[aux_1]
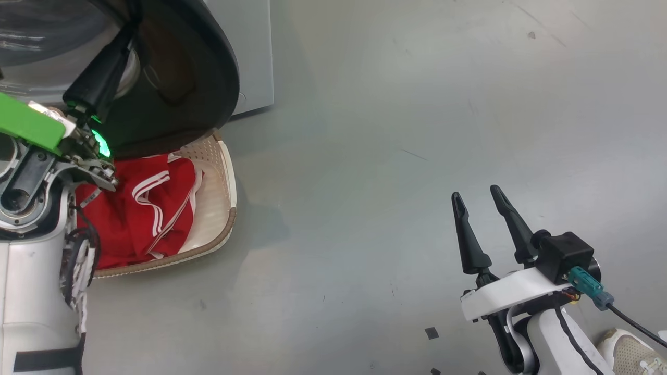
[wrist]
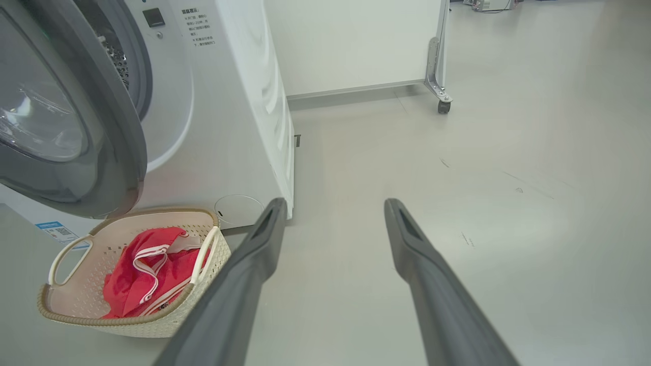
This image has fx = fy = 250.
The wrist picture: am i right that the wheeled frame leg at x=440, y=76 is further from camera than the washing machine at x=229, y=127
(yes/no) yes
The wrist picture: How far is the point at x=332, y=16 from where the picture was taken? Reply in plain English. Looking through the camera, the point at x=332, y=16 is about 78.1 centimeters away.
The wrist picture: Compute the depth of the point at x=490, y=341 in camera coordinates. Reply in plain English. The point at x=490, y=341 has a depth from the camera of 5.1 centimeters.
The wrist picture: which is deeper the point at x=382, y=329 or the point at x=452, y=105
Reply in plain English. Comparing how far the point at x=382, y=329 and the point at x=452, y=105 are from the camera, the farther is the point at x=452, y=105.
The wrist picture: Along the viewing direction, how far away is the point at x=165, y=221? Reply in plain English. The distance from the camera to the point at x=165, y=221 is 49.2 centimeters.
